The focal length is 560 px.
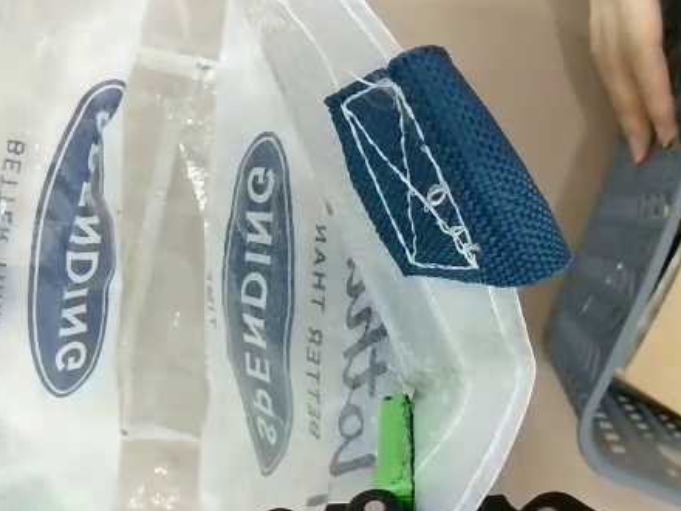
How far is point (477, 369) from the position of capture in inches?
4.30

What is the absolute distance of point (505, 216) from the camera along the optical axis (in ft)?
0.297

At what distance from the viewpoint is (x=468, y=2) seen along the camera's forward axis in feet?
1.079

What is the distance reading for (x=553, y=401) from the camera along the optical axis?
0.322 meters
